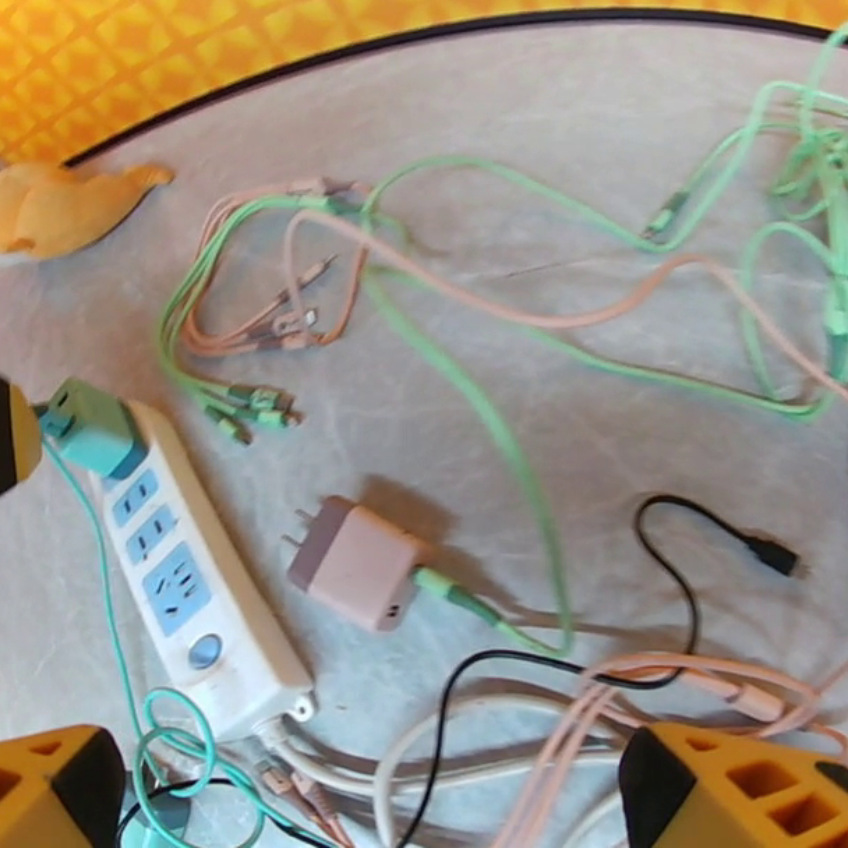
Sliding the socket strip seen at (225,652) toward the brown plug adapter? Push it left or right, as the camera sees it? right
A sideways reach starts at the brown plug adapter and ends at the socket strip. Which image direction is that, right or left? left
